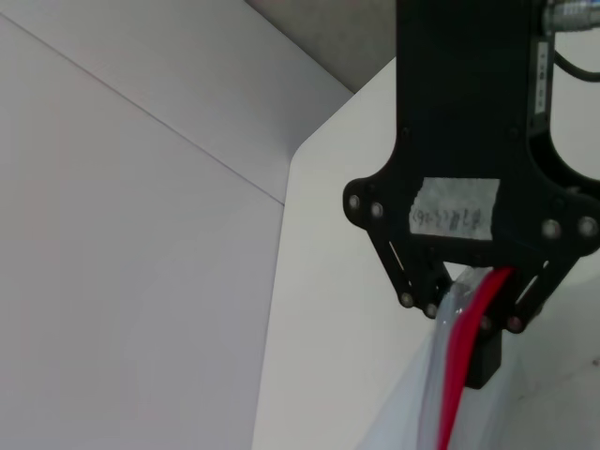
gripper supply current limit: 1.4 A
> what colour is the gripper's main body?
The gripper's main body is black.
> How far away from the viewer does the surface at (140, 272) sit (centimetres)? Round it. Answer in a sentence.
The distance from the camera to the surface at (140, 272) is 47 centimetres.
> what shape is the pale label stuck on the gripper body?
roughly rectangular
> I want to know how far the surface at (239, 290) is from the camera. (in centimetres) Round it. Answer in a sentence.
The distance from the camera to the surface at (239, 290) is 53 centimetres.
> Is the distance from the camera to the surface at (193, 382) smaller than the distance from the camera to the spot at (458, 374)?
Nope
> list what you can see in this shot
black gripper, clear plastic with a red strip, cable, white surface, grey panels
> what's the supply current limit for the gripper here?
1.4 A
